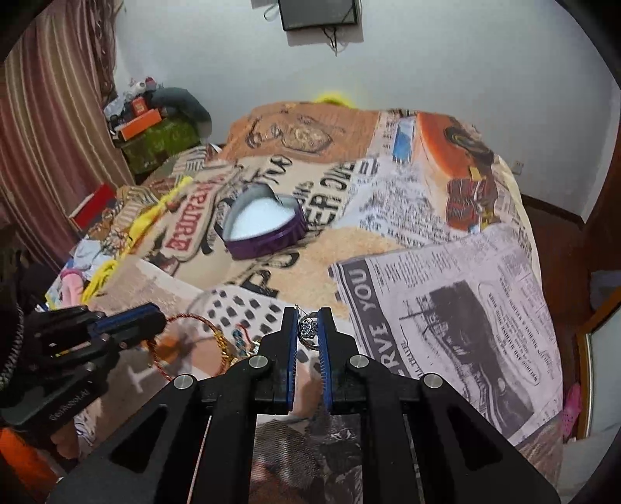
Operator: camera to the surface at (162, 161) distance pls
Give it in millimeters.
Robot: 1093 millimeters.
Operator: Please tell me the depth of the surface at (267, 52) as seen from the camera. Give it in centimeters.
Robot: 101.8 centimeters.
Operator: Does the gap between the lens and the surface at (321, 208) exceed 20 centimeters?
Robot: Yes.
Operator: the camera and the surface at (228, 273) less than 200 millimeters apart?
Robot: No.
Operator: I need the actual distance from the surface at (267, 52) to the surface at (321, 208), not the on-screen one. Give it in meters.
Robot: 1.350 meters.
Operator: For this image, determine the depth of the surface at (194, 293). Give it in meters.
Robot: 0.258 meters.
